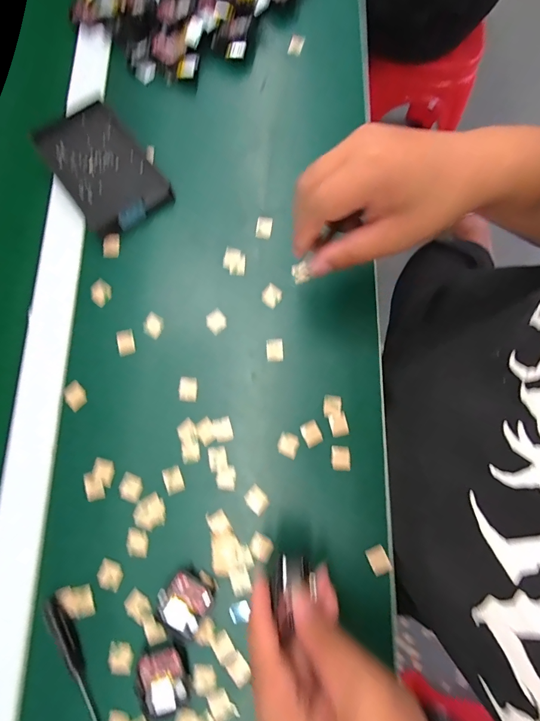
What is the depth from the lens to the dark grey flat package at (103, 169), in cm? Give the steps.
Opposite edges: (64, 116), (136, 225)
Real size across the view ≈ 13.6 cm
Size in pixels = √((136 - 64)² + (225 - 116)²) = 131 px
Focal length ≈ 350 px
Distance = focal length × real size / size in pixels = 350 × 13.6 / 131 = 36.3 cm
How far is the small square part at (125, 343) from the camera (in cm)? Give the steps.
Opposite edges: (125, 330), (125, 356)
Real size across the view ≈ 2.5 cm
Size in pixels = 356 - 330 = 26 px
Distance = focal length × real size / size in pixels = 350 × 2.5 / 26 = 33.7 cm
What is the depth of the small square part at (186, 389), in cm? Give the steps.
Opposite edges: (187, 377), (187, 402)
Real size across the view ≈ 2.3 cm
Size in pixels = 402 - 377 = 25 px
Distance = focal length × real size / size in pixels = 350 × 2.3 / 25 = 32.2 cm
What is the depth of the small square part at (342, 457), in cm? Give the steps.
Opposite edges: (341, 446), (341, 471)
Real size across the view ≈ 2.3 cm
Size in pixels = 471 - 446 = 25 px
Distance = focal length × real size / size in pixels = 350 × 2.3 / 25 = 32.2 cm
